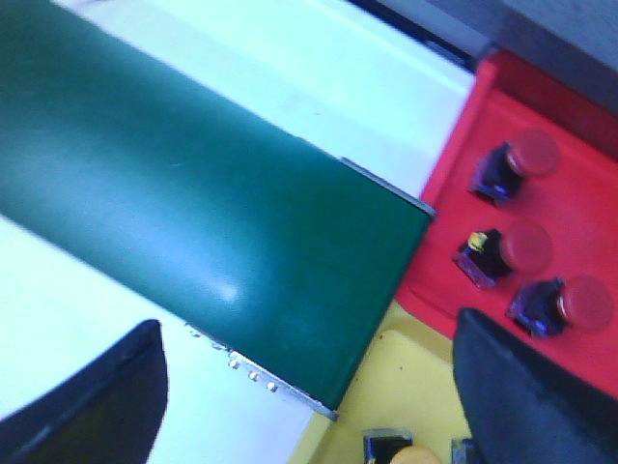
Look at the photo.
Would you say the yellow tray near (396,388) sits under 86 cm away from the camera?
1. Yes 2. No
1. Yes

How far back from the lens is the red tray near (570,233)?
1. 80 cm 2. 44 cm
2. 44 cm

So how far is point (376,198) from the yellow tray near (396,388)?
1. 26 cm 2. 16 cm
2. 16 cm

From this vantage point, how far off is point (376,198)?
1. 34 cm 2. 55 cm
1. 34 cm

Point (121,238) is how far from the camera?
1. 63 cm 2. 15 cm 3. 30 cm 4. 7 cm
3. 30 cm

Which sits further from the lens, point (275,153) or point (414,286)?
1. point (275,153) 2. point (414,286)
2. point (414,286)

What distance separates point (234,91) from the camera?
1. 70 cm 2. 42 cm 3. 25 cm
2. 42 cm

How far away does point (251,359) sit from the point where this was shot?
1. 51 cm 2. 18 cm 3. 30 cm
3. 30 cm

